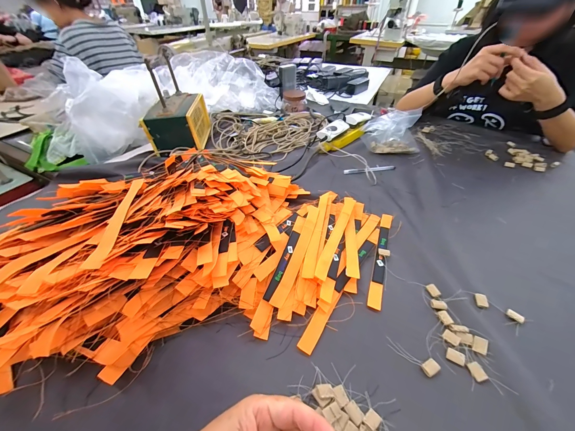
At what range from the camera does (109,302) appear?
0.300 metres

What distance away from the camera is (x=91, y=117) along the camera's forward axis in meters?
0.645

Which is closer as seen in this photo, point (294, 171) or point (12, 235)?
point (12, 235)

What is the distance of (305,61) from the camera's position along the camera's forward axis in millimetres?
1465

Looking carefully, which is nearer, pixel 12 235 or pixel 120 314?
pixel 120 314

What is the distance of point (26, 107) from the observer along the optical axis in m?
1.054

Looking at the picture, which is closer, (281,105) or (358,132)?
(358,132)

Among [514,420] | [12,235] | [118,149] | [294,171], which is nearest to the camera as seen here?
[514,420]

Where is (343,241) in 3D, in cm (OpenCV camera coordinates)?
(10.2, 4.7, 45.0)

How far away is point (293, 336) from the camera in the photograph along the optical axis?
34.4 centimetres

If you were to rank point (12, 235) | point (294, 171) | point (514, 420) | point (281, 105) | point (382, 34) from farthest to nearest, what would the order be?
point (382, 34) > point (281, 105) > point (294, 171) > point (12, 235) > point (514, 420)

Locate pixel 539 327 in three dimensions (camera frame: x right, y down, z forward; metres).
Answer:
(0.358, 0.159, 0.350)

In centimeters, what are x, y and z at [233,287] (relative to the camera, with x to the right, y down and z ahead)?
(-8.0, 10.6, 36.3)

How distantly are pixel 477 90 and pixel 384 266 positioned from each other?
0.706 m

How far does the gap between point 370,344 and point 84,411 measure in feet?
1.149

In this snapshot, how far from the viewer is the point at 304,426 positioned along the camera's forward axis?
8.03 inches

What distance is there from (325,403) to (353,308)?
0.428 feet

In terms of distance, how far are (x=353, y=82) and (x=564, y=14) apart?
2.144 feet

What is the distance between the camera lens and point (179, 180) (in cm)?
46.4

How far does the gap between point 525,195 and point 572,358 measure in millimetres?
366

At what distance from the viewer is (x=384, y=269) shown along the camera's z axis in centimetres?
42.4

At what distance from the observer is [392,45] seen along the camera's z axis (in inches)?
86.05

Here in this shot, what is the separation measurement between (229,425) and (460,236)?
485 mm
